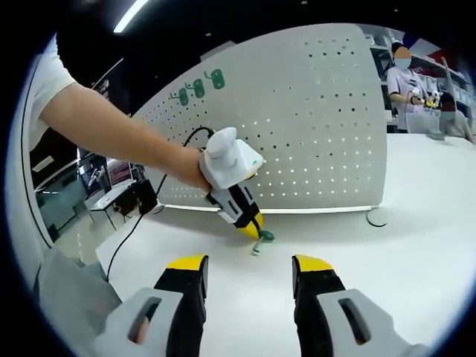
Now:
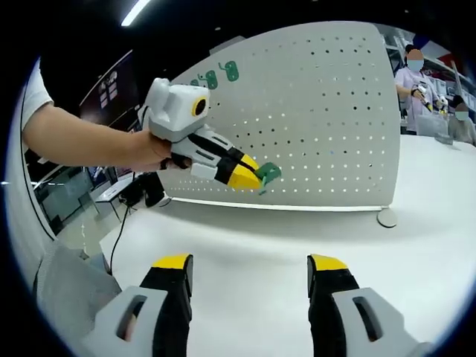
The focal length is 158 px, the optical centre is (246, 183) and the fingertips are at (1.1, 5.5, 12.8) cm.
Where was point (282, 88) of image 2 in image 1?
[267, 95]
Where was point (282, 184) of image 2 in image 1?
[270, 188]
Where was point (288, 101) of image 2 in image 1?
[272, 107]
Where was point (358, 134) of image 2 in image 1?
[343, 135]
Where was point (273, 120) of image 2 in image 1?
[258, 126]
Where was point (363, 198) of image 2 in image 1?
[352, 198]
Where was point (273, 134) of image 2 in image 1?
[259, 140]
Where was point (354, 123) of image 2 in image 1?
[339, 125]
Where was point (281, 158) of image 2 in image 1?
[268, 163]
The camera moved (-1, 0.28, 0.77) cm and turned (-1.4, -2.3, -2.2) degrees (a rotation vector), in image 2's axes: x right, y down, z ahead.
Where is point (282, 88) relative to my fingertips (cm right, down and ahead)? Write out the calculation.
Same point in image 1: (267, 95)
Lens distortion: too large to triangulate
Depth by eye ≈ 23.2 cm
Right of the camera ≈ 6.2 cm
Down from the camera ≈ -16.3 cm
From the fingertips = (right, down, depth) - fingertips = (6.2, -16.3, 23.2) - (1.1, 5.5, 12.8) = (5.1, -21.8, 10.4) cm
Between the fingers? no
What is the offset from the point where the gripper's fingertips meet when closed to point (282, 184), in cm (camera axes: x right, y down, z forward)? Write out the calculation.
Same point in image 1: (270, 188)
Lens distortion: small
Corrected for the turn = (270, 188) rotated by (1.4, 2.3, 2.2) degrees = (276, 185)
Disparity in x = 276 - 282 = -6 px, too small to triangulate
Depth by eye ≈ 32.6 cm
Right of the camera = (x - centre x) * depth / focal length = (282 - 246) * 32.6 / 158 = 7.4 cm
Down from the camera = (y - centre y) * depth / focal length = (184 - 183) * 32.6 / 158 = 0.2 cm
From the fingertips = (right, down, depth) - fingertips = (7.4, 0.2, 32.6) - (1.1, 5.5, 12.8) = (6.3, -5.3, 19.8) cm
Between the fingers? no
